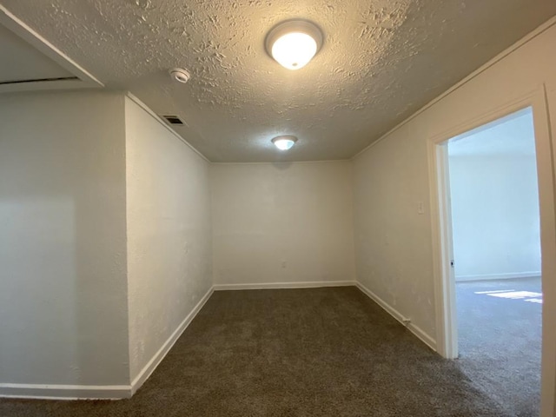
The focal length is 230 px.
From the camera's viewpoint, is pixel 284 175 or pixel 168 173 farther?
pixel 284 175

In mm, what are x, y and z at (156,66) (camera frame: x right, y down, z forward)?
(-754, -884, 1443)

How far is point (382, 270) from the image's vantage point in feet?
10.6

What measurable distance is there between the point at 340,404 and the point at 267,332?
1.16m

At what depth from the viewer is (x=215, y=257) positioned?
167 inches

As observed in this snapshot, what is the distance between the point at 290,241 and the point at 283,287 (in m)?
0.83

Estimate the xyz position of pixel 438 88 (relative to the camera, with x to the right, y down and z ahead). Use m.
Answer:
(1.26, -0.94, 1.82)

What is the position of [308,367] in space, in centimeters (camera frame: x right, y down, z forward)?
(27, 137, 201)

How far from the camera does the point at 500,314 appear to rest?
2941 millimetres

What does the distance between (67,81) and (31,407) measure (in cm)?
230

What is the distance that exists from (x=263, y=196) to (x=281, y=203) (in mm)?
363

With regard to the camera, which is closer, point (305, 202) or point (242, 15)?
point (242, 15)

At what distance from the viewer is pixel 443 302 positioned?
2.05 m

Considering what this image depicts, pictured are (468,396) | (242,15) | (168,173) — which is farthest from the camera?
(168,173)

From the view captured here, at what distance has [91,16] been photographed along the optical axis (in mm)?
1073

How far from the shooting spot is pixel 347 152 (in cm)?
380

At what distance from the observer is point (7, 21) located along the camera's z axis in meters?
1.07

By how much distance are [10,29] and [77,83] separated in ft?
1.63

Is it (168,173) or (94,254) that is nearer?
(94,254)

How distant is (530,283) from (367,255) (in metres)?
3.16

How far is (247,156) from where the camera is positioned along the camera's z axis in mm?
3838

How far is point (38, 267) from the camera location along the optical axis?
170cm

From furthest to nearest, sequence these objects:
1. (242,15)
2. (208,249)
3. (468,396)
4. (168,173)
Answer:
(208,249), (168,173), (468,396), (242,15)
